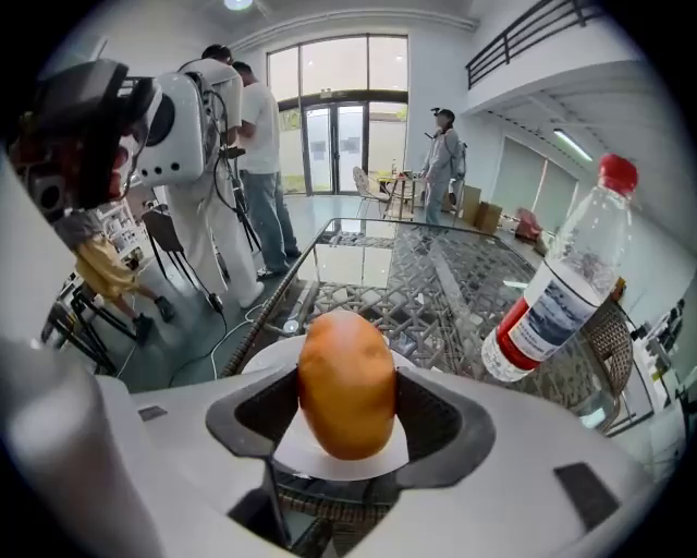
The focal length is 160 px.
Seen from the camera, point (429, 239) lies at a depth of 42.5 cm.
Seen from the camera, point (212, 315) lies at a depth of 96.7 cm.
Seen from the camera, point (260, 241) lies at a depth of 113.6 cm.
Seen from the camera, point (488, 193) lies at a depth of 301.1 cm.
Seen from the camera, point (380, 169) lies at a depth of 339.8 cm.
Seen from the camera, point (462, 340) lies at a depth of 19.9 cm.
